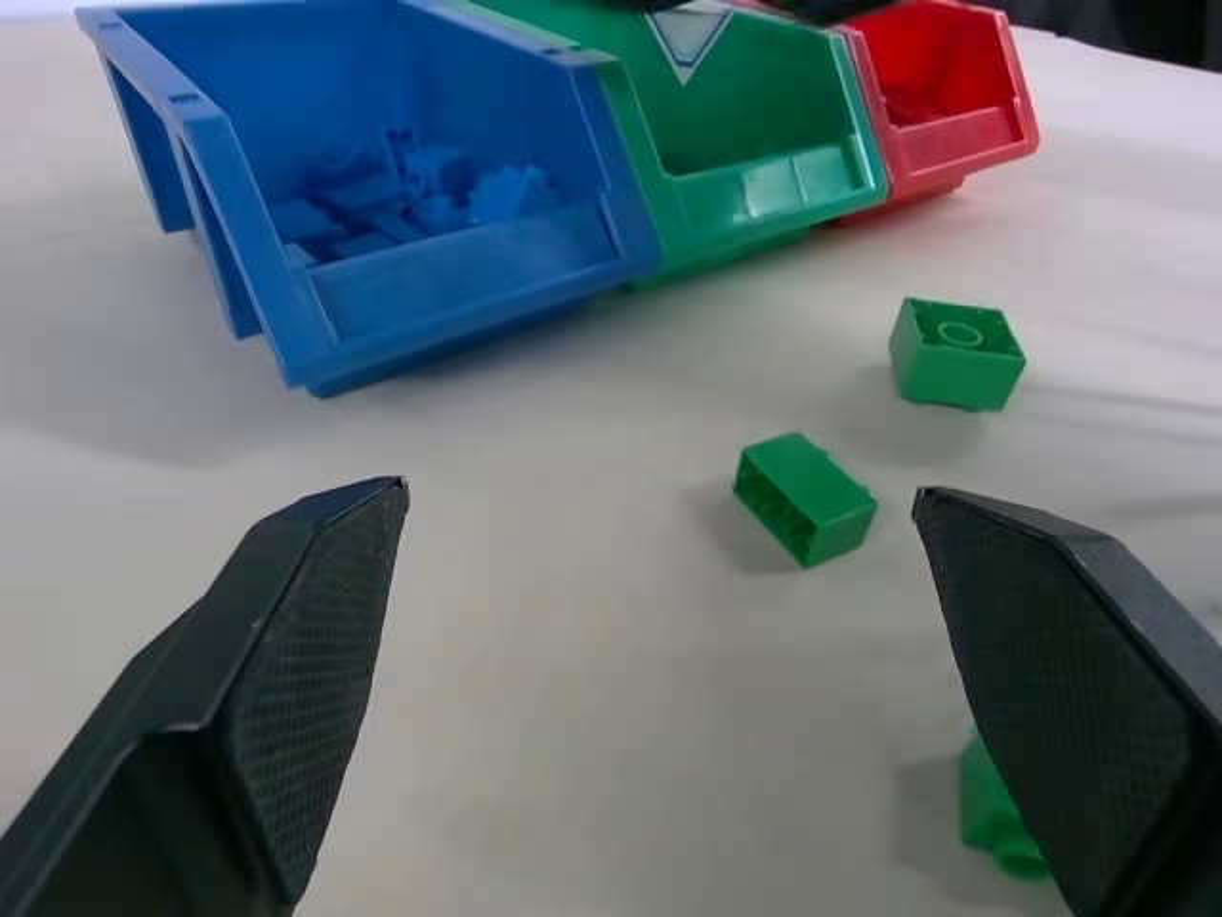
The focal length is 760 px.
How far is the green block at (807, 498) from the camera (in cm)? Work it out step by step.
Real size ≈ 3.6 cm
Opposite edges: (756, 444), (854, 548)
Size in the image = √((854 − 756)² + (548 − 444)²) = 143 px
Depth = focal length × real size / size in the image = 760 × 3.6 / 143 = 19.1 cm
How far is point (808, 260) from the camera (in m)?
0.314
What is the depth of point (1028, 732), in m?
0.075
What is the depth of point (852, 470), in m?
0.213
